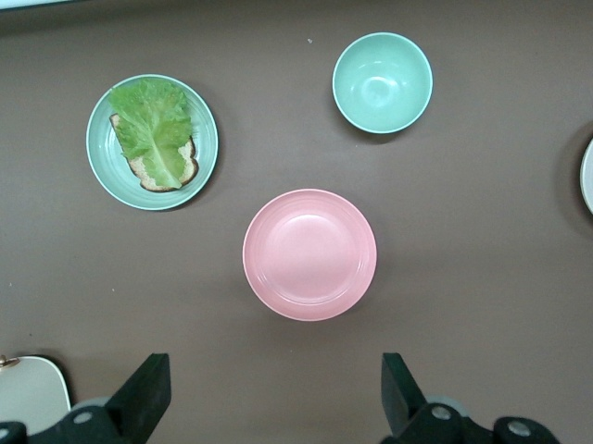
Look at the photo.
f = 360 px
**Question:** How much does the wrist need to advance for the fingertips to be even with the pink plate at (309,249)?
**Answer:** 0.390 metres

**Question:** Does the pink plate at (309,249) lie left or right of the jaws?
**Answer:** Right

